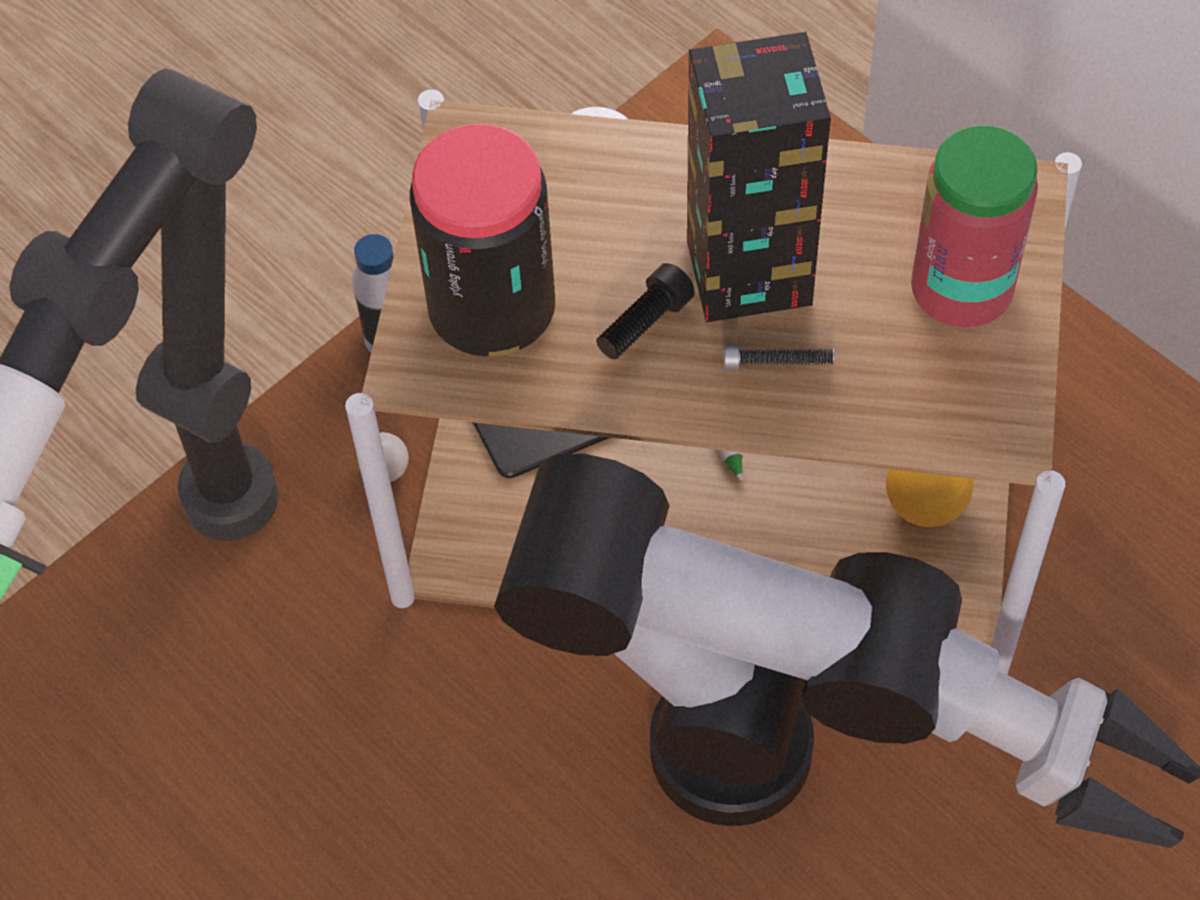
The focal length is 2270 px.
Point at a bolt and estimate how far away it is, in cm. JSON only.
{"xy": [774, 356], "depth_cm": 149.4}
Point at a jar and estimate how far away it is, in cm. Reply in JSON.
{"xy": [483, 239], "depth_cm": 140.1}
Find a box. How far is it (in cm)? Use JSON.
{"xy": [755, 174], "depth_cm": 139.1}
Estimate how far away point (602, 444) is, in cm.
180.1
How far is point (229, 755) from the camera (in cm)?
168.1
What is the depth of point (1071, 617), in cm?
172.0
